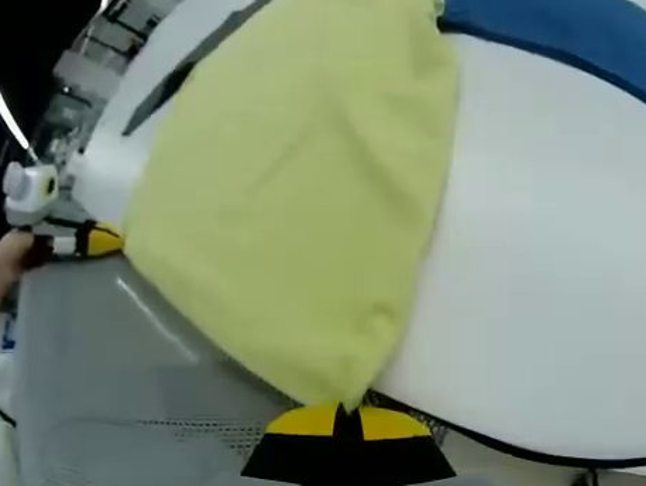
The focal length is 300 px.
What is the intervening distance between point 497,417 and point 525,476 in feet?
0.128

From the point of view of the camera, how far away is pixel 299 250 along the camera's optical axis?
0.501 feet

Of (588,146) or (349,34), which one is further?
(349,34)

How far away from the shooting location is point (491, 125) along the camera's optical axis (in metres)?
0.113

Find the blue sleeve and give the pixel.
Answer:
(608, 61)

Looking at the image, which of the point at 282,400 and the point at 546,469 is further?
the point at 282,400

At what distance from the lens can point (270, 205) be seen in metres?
0.175

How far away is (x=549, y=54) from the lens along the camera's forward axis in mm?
101

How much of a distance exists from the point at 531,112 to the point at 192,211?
238 millimetres

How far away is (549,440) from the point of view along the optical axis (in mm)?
68

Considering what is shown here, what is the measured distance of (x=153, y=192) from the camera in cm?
30.1

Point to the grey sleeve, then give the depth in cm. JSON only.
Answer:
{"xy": [175, 79], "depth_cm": 37.4}

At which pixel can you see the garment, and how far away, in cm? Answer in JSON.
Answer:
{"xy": [298, 174], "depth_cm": 16.8}

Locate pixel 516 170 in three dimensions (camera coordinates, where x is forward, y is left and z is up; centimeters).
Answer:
(10.3, -7.9, 3.2)

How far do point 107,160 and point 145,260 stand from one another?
0.546 m

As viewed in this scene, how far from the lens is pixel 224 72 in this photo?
0.912 ft

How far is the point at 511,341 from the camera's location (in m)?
0.089

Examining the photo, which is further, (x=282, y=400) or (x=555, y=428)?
(x=282, y=400)

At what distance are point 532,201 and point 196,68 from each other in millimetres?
433

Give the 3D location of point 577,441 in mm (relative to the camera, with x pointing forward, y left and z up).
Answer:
(61, -93, -71)
